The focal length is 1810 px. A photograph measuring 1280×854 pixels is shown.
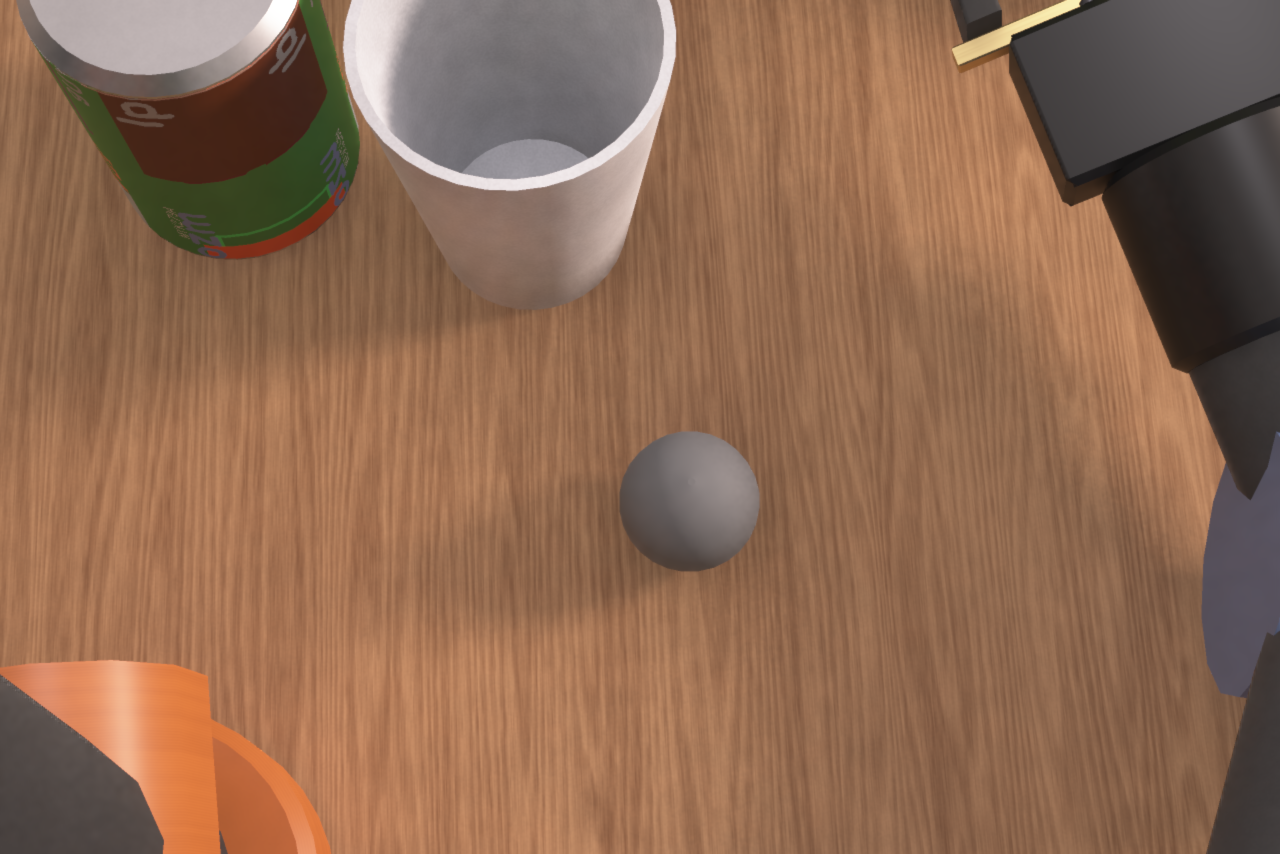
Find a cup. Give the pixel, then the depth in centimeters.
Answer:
[516,124], 55.6 centimeters

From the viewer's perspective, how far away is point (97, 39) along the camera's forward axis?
0.454 m

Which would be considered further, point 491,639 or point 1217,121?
point 491,639

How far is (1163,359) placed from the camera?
1.793 ft

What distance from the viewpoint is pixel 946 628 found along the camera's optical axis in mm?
520

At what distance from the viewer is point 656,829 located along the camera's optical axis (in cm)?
50.2

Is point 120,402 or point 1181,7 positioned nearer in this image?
point 1181,7

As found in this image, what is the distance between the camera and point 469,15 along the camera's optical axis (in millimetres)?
503

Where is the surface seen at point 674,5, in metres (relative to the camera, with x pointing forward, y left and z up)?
(0.583, -0.011, 0.136)

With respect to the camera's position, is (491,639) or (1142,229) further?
(491,639)

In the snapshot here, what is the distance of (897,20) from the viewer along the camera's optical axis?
58.2 centimetres

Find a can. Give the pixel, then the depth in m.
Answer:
(209, 113), 0.466 m

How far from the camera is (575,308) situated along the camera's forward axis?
0.551 m

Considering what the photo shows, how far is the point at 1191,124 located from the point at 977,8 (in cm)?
6.5

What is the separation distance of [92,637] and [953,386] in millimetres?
262

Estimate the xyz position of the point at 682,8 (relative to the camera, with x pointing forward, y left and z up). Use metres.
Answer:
(0.583, -0.014, 0.135)

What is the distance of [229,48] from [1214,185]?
0.827 feet

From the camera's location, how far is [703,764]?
50.8cm

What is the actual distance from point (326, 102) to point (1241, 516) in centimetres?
27.6
